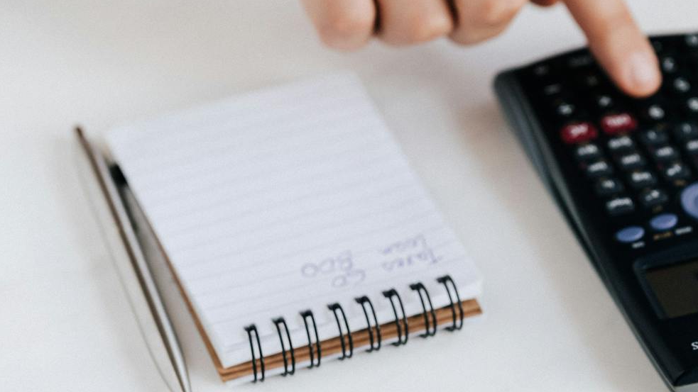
camera depth of the silver pen near (134, 270) = 22.3 inches
the silver pen near (134, 270) to the spiral notebook near (295, 227) straight line = 2.0 inches
the spiral binding wire near (346, 326) distance to camera = 21.6 inches
